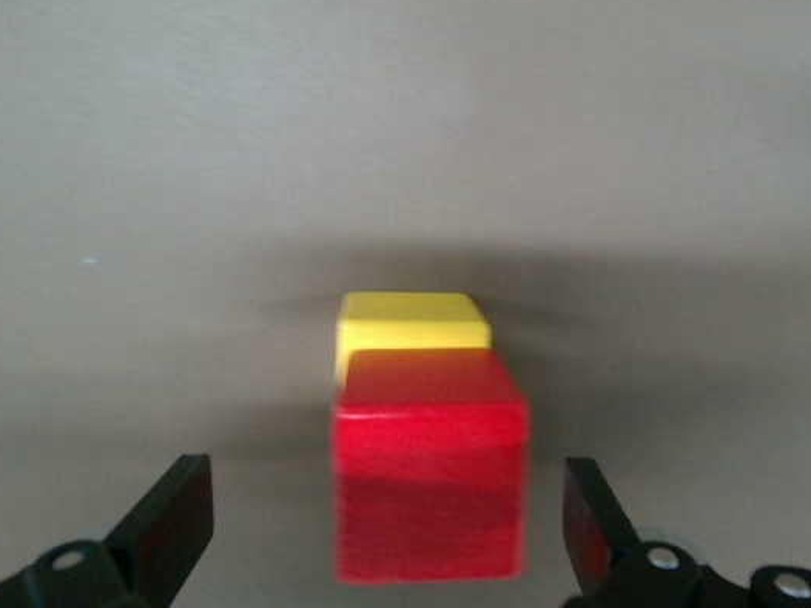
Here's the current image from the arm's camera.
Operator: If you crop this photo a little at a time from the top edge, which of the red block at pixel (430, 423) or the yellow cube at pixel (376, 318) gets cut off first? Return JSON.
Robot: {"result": "the yellow cube"}
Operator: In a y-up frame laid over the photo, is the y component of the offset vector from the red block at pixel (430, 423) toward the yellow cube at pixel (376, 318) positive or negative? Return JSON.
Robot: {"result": "positive"}
